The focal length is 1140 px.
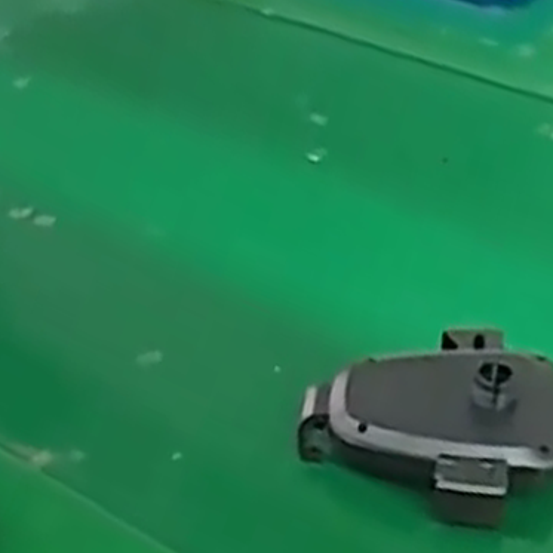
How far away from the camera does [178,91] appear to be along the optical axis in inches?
29.85

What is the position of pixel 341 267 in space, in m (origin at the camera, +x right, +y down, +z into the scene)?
(0.035, -0.004, 0.608)

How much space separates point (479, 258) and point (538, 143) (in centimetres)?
10.9

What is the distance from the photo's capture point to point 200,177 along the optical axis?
678mm

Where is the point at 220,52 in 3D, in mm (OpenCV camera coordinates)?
(-38, -151, 799)

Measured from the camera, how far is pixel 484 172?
2.170 feet

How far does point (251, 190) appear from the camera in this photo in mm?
663

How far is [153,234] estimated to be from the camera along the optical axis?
64.4cm

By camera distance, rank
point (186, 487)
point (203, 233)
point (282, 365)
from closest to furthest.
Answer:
point (186, 487), point (282, 365), point (203, 233)

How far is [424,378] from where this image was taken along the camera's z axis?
19.79 inches

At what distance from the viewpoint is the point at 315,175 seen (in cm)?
67.0

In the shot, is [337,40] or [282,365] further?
[337,40]

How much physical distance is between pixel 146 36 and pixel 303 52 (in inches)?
5.06

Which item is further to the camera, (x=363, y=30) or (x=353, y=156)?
(x=363, y=30)

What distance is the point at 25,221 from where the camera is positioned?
666 mm

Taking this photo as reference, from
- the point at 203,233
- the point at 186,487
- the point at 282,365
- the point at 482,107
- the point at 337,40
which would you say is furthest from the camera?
the point at 337,40

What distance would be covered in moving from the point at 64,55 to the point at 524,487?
20.28 inches

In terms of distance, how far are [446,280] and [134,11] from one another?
420 mm

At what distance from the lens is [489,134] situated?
690 mm

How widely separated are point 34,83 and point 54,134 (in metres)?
0.089

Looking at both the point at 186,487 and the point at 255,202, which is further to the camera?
the point at 255,202

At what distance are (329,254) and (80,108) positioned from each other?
22.8cm

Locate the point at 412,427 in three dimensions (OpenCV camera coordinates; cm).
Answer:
(5.9, 6.5, 48.8)
